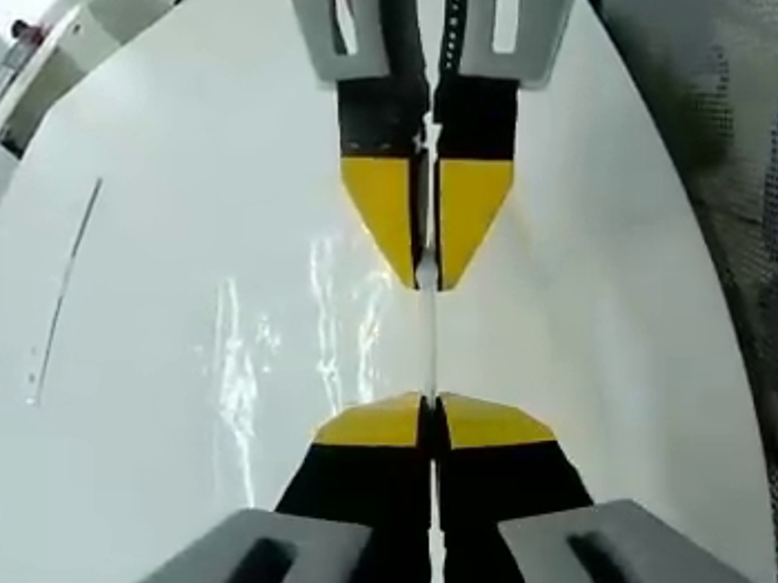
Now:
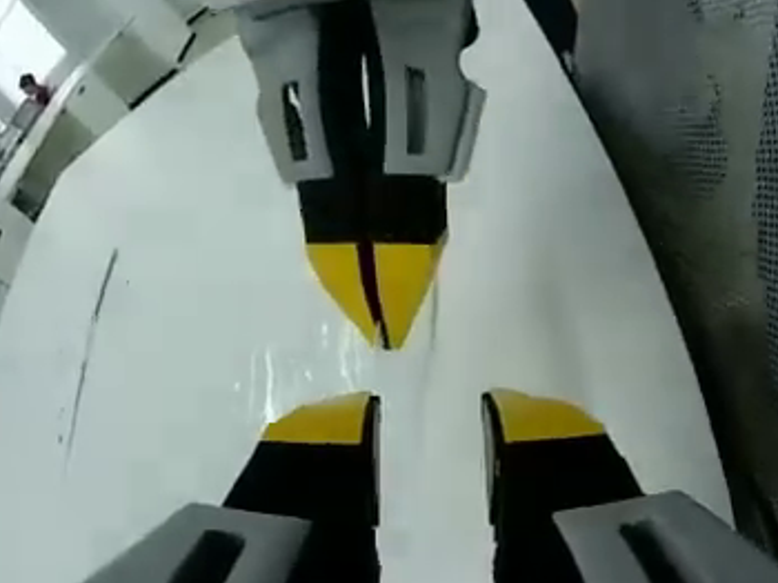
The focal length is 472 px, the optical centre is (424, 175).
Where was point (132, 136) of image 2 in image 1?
[124, 69]
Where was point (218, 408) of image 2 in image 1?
[198, 349]
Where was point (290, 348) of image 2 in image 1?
[278, 285]
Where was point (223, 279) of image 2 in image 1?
[210, 211]
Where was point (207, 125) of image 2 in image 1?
[203, 57]
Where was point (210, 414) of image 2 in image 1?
[188, 356]
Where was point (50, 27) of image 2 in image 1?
out of view
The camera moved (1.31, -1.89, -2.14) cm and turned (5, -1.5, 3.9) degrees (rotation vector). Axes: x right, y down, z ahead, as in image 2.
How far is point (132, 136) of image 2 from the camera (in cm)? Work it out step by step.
Match in image 1: (124, 69)
Lens distortion: too large to triangulate
Depth by eye ≈ 82.3 cm
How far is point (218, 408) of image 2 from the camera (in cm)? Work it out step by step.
Match in image 1: (198, 349)
Lens distortion: too large to triangulate
Depth by eye ≈ 30.0 cm
